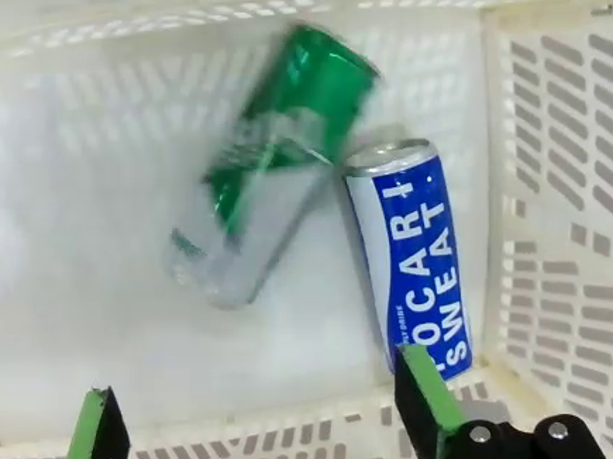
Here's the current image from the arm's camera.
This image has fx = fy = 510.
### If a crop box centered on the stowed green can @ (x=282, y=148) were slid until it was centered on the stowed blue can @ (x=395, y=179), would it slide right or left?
Right

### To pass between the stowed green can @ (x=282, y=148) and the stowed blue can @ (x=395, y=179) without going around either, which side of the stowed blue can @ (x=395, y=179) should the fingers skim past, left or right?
Left

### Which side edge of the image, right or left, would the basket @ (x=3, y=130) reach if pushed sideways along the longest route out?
Right

